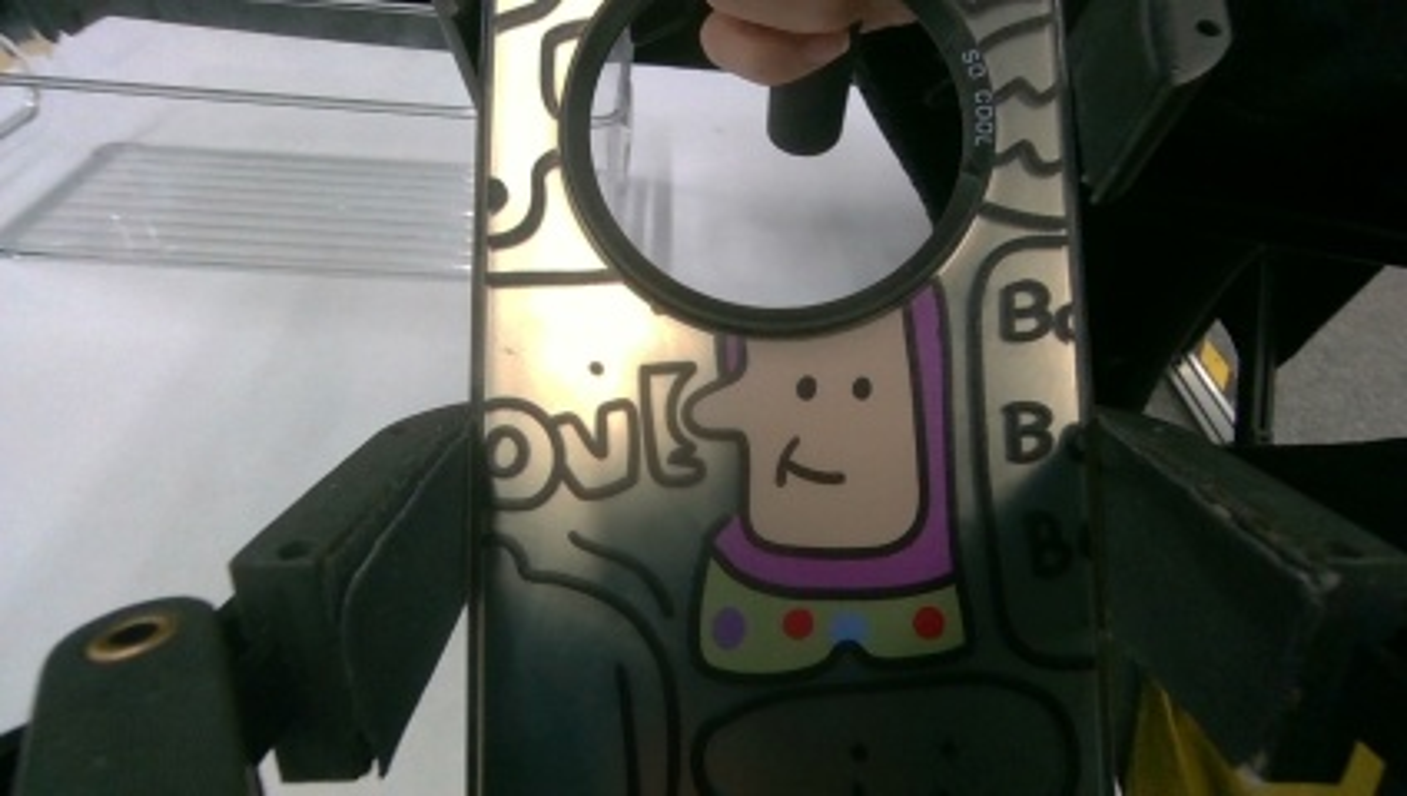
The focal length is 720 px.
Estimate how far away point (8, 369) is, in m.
0.241
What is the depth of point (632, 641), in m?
0.081
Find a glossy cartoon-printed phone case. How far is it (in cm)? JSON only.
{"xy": [784, 615], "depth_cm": 8.1}
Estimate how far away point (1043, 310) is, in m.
0.084
